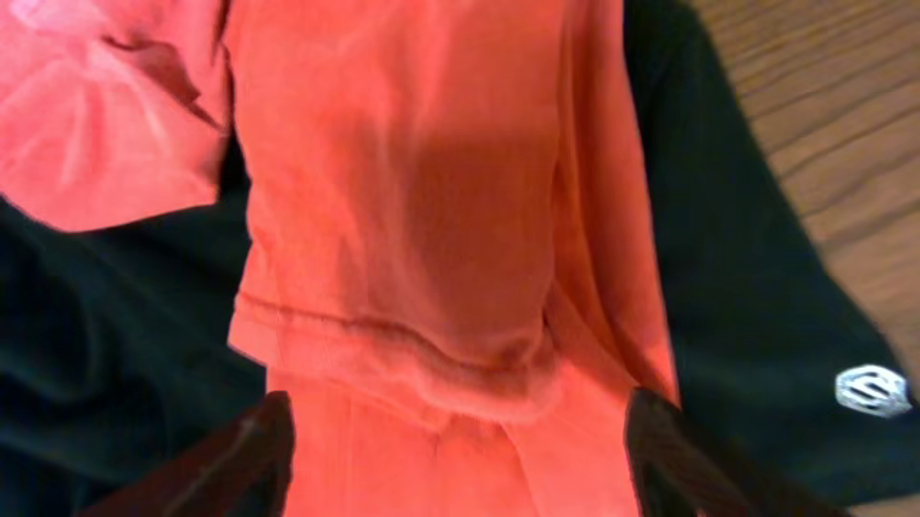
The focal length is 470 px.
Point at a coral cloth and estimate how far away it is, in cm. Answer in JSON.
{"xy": [449, 318], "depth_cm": 12.8}
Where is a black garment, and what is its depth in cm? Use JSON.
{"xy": [771, 331], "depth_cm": 15.9}
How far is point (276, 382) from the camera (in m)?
0.148
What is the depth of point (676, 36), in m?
0.166
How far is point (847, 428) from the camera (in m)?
0.153
